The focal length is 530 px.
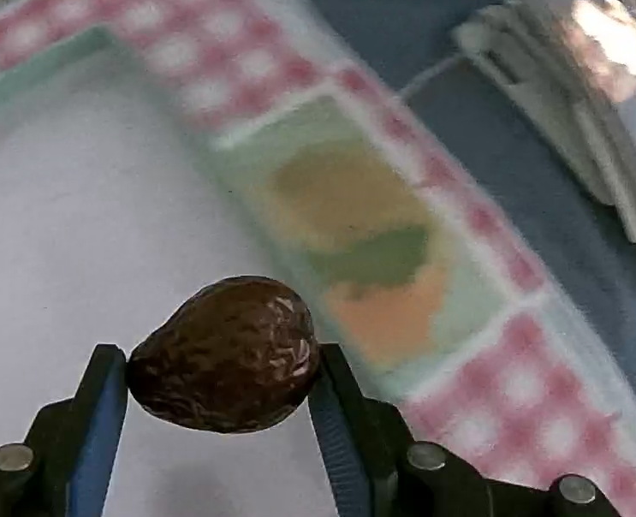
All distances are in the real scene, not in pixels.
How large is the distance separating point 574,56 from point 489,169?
6.2 cm

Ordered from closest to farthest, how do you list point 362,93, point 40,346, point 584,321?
point 40,346 → point 584,321 → point 362,93

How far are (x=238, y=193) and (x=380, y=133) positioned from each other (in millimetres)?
66

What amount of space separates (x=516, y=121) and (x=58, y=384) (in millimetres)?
219

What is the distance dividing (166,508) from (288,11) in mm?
214

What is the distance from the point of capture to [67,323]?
0.560 ft

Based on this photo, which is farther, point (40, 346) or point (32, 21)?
point (32, 21)

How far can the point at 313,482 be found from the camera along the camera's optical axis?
0.17m

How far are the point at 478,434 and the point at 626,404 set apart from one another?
72 mm

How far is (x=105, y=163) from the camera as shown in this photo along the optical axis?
0.630 feet

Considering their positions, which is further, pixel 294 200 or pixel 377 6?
pixel 377 6

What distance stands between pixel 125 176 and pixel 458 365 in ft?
0.47

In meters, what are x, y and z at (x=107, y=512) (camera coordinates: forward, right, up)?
(0.152, -0.066, -0.087)

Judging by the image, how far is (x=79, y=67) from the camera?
19.7cm

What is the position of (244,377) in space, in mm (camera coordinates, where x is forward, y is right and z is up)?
(94, -13, -22)

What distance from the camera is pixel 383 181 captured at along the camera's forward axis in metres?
0.21

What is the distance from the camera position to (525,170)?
0.22 meters

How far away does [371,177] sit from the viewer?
20.6 centimetres

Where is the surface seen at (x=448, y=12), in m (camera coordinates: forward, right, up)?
(0.243, 0.072, 0.123)

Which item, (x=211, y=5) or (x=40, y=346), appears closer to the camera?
(x=40, y=346)

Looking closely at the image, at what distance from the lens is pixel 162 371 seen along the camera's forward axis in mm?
100

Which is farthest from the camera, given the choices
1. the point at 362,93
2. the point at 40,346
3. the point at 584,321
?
the point at 362,93

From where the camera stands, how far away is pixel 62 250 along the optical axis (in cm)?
17.9
